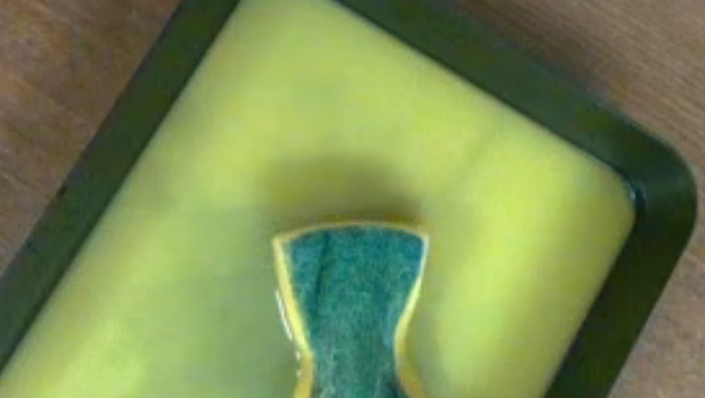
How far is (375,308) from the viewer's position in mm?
284

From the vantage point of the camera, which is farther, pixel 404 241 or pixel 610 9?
pixel 610 9

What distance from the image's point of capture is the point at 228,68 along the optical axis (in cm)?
31.5

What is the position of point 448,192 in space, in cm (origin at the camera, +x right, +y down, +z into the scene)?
(3.7, -0.3, 31.7)

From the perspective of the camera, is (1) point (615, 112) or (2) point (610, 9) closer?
(1) point (615, 112)

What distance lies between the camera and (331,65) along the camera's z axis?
1.043ft

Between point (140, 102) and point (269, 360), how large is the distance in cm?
10.2

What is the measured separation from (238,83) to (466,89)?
8.6 centimetres

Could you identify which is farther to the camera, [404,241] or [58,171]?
[58,171]

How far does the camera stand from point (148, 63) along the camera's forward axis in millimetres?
293

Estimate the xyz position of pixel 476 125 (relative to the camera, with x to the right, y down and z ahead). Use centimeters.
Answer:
(4.8, -2.8, 32.0)

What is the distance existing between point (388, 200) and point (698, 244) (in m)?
0.127

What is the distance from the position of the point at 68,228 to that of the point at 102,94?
54 millimetres

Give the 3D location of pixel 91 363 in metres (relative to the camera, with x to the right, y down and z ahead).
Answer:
(-0.090, 0.057, 0.302)

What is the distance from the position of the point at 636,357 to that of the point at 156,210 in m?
0.191

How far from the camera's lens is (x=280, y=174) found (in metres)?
0.313

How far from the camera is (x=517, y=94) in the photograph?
0.313 m

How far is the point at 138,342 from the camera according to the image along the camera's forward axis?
30.4 centimetres

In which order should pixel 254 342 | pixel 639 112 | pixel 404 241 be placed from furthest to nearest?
pixel 639 112
pixel 254 342
pixel 404 241

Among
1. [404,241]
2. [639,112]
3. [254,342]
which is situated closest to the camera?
[404,241]

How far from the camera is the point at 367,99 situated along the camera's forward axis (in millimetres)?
318

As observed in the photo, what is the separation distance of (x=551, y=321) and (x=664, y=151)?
78mm

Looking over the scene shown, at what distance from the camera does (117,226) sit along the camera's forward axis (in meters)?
0.308
